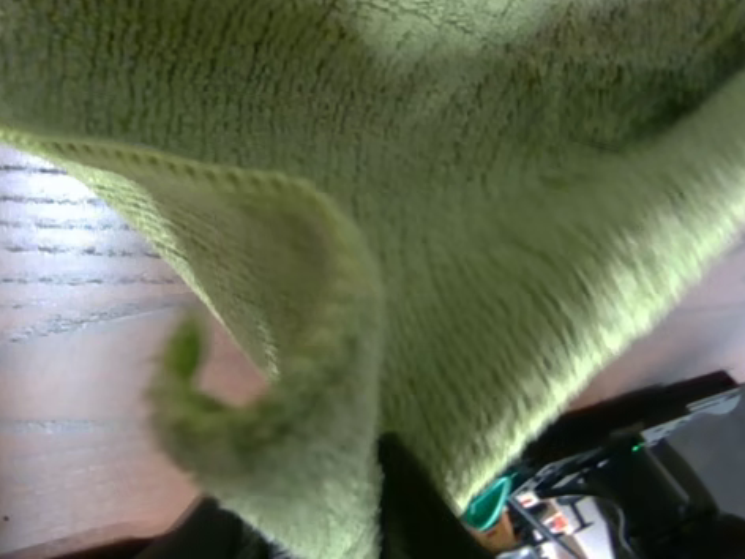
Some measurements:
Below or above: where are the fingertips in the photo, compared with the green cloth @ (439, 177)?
below

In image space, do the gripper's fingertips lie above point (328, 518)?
yes

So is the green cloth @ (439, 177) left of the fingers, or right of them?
right

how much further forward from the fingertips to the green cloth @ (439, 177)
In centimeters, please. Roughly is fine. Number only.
7

